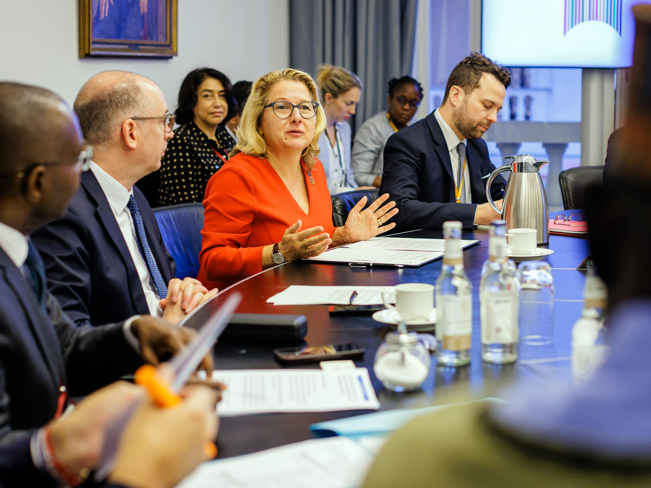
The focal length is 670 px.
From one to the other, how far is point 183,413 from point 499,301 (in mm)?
637

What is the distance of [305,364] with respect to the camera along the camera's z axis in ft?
3.72

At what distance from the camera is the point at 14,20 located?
3.10 meters

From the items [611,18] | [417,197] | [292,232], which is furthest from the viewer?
[611,18]

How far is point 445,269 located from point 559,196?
466 cm

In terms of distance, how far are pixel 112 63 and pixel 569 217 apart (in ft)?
8.30

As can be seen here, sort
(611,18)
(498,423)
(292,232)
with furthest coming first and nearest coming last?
(611,18), (292,232), (498,423)

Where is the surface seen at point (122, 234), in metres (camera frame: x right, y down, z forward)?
(-0.56, -0.02, 1.84)

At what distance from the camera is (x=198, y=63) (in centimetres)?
436

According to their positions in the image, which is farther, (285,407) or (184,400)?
(285,407)

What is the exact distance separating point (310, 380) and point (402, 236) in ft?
4.90

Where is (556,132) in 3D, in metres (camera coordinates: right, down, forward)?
(1.79, -0.86, 5.13)

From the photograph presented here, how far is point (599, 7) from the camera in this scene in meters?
4.38

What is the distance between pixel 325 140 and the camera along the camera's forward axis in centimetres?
474

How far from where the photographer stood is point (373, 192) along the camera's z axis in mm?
3072

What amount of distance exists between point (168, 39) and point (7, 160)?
3236 millimetres

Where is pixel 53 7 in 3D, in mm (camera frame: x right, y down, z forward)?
(-1330, -1158, 3284)

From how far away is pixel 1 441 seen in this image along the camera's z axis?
873 mm

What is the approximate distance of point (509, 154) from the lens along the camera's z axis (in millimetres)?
5218

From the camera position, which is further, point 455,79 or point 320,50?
point 320,50

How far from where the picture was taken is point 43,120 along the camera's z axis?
1060mm

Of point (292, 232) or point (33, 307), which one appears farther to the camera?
point (292, 232)

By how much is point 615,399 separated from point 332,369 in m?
0.74
